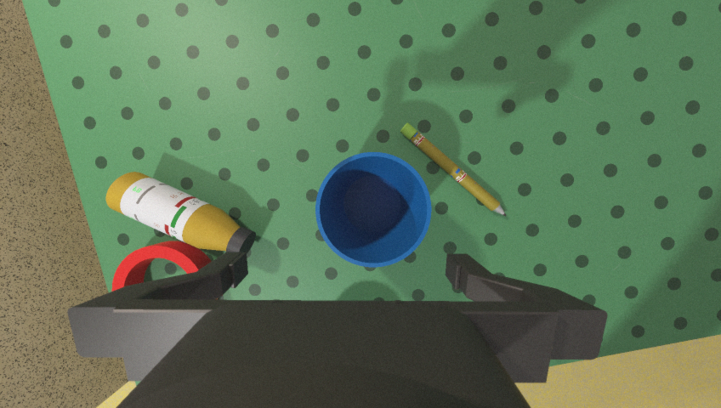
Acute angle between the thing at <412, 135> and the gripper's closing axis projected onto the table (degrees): 40
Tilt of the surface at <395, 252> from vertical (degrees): 2
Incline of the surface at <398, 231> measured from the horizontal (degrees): 76
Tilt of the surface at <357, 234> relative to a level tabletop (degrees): 72
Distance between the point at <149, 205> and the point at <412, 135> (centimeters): 26.2
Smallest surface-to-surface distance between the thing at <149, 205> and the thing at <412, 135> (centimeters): 18.3
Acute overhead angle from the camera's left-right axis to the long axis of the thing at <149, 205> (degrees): 24
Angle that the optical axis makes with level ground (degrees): 86
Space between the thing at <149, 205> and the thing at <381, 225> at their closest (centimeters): 8.4
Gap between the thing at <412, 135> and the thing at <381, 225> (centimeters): 4.0
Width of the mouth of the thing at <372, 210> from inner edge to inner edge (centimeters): 8.3
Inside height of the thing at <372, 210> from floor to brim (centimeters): 7.3
